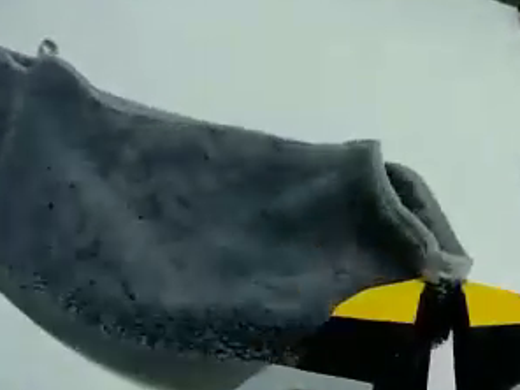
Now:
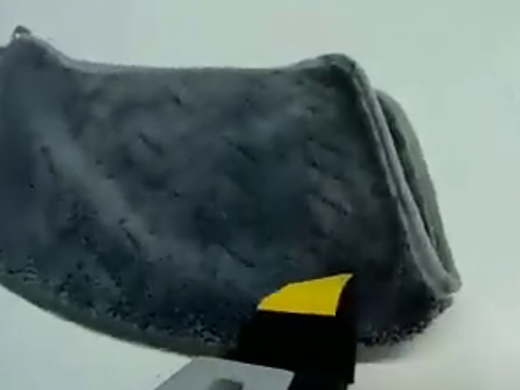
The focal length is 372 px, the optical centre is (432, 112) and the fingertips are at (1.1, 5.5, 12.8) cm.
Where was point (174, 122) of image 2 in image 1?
[201, 177]
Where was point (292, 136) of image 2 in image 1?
[314, 209]
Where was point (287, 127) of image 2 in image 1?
[311, 200]
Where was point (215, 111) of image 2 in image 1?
[241, 172]
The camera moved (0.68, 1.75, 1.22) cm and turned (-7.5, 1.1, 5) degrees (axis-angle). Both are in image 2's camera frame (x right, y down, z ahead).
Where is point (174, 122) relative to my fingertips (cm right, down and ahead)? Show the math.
Same point in image 1: (201, 177)
Lens distortion: too large to triangulate
Depth ≈ 16.2 cm
Right of the camera ≈ -13.6 cm
Down from the camera ≈ 0.5 cm
Offset = (right, down, depth) − fingertips = (-13.6, 0.5, 16.2) − (1.1, 5.5, 12.8) = (-14.7, -5.0, 3.4) cm
If I closed now, would that point be between the fingertips? no
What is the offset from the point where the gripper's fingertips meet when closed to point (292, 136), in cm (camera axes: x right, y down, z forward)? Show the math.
Same point in image 1: (314, 209)
Lens distortion: too large to triangulate
Depth ≈ 17.7 cm
Right of the camera ≈ -7.0 cm
Down from the camera ≈ 1.2 cm
Offset = (right, down, depth) − fingertips = (-7.0, 1.2, 17.7) − (1.1, 5.5, 12.8) = (-8.1, -4.3, 4.9) cm
If I closed now, would that point be between the fingertips? no
